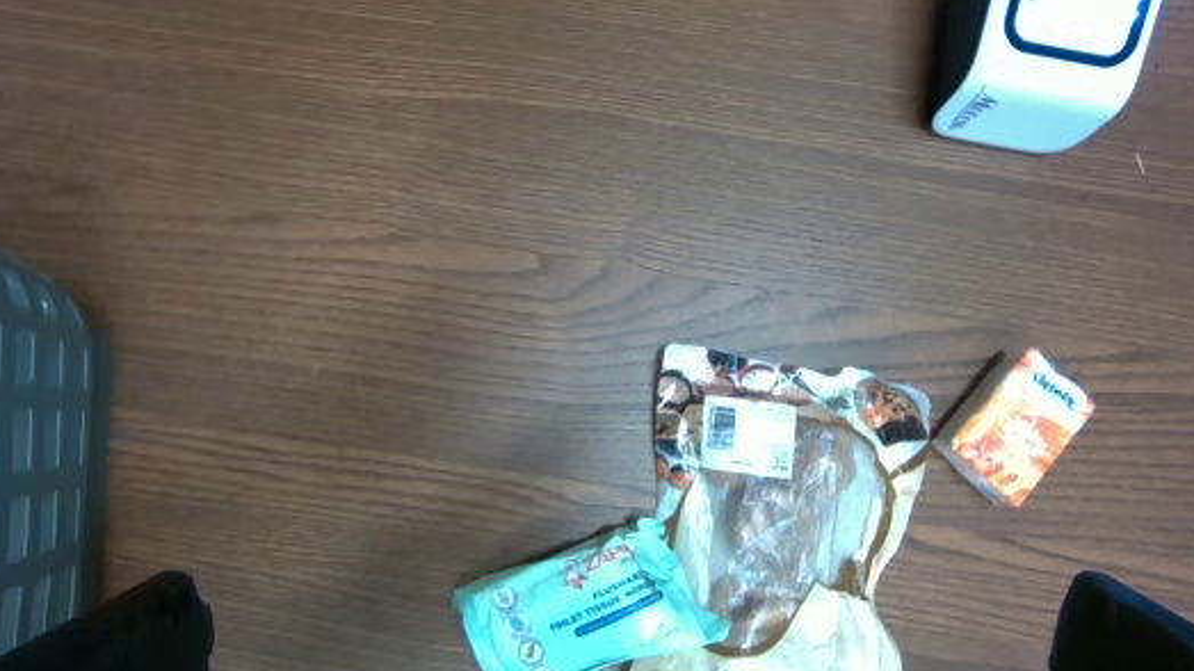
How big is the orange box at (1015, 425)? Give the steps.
Real size ≈ 7.8 cm
Edge pixels: (968, 480), (1060, 375)
Apparent size = √((1060 - 968)² + (480 - 375)²) = 140 px
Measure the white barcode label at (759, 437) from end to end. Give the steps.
Real size ≈ 4.8 cm
Edge pixels: (703, 431), (793, 442)
Apparent size = √((793 - 703)² + (442 - 431)²) = 91 px
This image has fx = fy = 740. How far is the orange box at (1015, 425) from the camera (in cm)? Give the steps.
Distance from the camera = focal length · real size / apparent size = 740 · 7.8 / 140 = 41.2 cm
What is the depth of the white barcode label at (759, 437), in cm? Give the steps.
Distance from the camera = focal length · real size / apparent size = 740 · 4.8 / 91 = 39.0 cm
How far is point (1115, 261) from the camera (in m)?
0.448
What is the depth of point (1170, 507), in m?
0.435
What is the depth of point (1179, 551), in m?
0.433
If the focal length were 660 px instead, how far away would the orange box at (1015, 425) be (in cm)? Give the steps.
Distance from the camera = focal length · real size / apparent size = 660 · 7.8 / 140 = 36.8 cm
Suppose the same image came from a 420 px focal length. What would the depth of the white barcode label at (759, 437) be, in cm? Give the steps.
Distance from the camera = focal length · real size / apparent size = 420 · 4.8 / 91 = 22.2 cm
